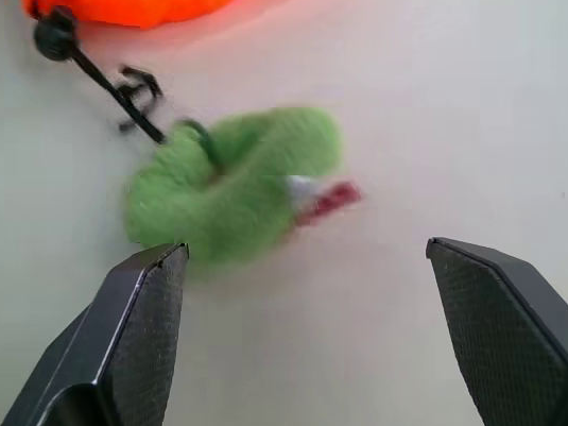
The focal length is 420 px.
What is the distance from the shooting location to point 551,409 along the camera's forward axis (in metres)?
0.061

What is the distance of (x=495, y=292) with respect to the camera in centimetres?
7.4

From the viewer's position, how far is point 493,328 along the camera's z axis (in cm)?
7.4

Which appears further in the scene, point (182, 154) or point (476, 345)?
point (182, 154)

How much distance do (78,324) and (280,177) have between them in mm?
64

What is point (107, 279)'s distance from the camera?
0.073 meters

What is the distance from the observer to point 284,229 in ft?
0.391

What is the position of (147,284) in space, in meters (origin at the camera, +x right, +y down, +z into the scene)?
(-0.024, 0.013, 0.073)

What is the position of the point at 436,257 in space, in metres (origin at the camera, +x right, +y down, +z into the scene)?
(0.036, 0.011, 0.101)

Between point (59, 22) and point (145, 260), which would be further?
point (59, 22)

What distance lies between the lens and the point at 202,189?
13.7cm

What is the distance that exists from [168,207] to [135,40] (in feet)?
0.347

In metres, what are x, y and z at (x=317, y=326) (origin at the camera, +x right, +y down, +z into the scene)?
(0.009, 0.031, 0.115)

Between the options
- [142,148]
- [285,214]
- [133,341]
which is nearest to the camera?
[133,341]

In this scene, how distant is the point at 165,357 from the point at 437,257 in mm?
66

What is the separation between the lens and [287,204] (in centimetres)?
11.5

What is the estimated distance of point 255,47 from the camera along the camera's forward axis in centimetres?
19.4

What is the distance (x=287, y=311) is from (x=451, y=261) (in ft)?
0.155

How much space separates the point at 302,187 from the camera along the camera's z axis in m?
0.112

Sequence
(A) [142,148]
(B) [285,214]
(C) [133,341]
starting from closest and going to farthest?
(C) [133,341], (B) [285,214], (A) [142,148]

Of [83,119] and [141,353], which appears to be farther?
[83,119]

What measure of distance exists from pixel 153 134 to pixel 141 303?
109mm

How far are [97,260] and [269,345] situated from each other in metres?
0.067
